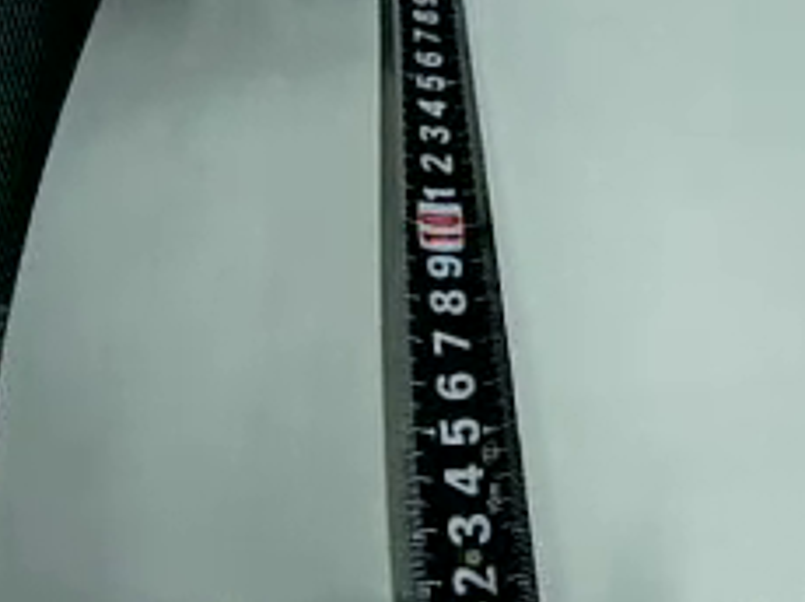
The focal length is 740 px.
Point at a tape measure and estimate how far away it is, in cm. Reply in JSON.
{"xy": [467, 586], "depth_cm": 12.7}
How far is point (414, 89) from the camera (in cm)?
20.0
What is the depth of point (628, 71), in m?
0.21
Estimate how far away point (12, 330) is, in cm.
16.7
